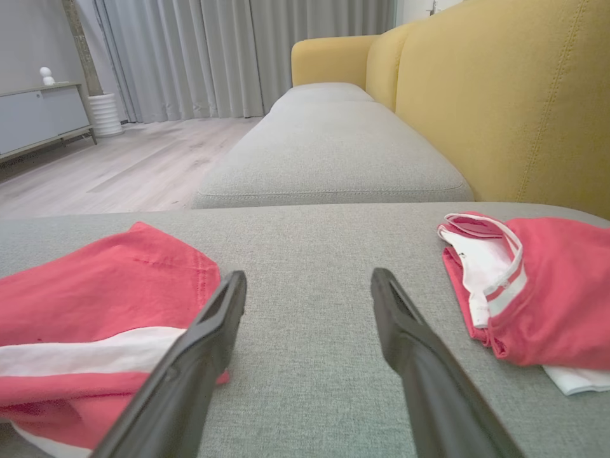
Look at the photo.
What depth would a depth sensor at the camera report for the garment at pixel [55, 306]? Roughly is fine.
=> 185 mm
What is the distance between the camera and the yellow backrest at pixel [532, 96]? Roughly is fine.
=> 473 mm
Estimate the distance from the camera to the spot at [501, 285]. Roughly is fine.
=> 181 mm
